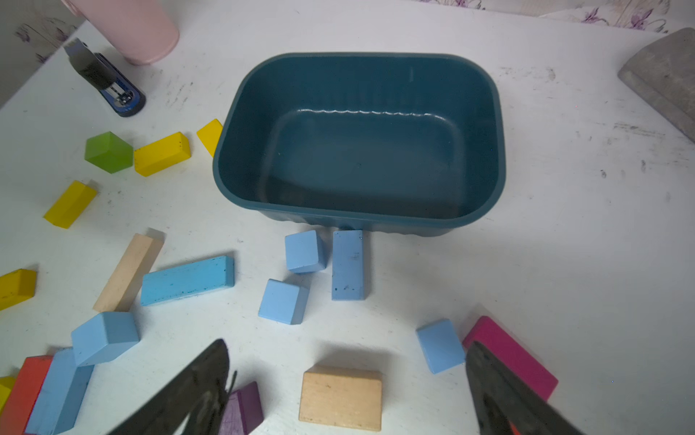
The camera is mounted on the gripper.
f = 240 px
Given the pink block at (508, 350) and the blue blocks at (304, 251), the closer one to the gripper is the blue blocks.
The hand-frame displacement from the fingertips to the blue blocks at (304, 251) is 41 mm left, 38 mm down and 122 mm forward.
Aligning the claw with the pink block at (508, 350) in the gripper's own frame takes 123 mm right and 84 mm down.
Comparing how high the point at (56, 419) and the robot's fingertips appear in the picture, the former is lower.
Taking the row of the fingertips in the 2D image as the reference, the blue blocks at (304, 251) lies above it.
